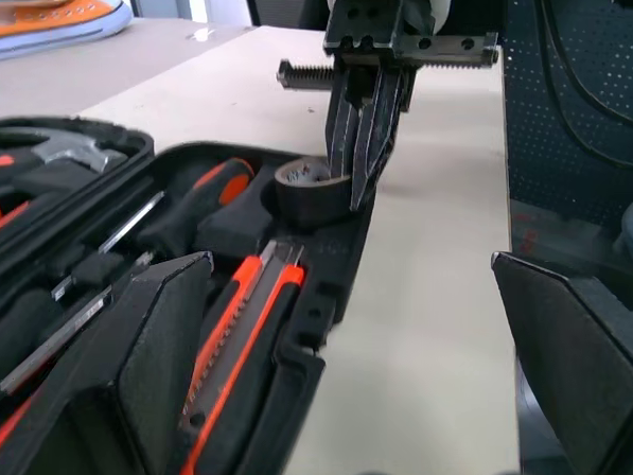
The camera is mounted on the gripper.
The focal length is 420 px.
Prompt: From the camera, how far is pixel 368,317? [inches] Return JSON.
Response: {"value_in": 7.2}

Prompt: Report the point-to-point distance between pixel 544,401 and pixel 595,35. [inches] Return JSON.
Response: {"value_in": 38.3}

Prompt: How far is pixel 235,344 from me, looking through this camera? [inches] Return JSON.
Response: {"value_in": 6.0}

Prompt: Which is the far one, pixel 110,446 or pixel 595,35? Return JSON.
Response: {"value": "pixel 595,35"}

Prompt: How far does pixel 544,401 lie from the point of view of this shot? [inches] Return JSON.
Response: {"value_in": 3.2}

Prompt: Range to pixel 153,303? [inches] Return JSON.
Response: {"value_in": 2.8}

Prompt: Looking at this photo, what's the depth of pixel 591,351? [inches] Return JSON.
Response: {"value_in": 2.6}

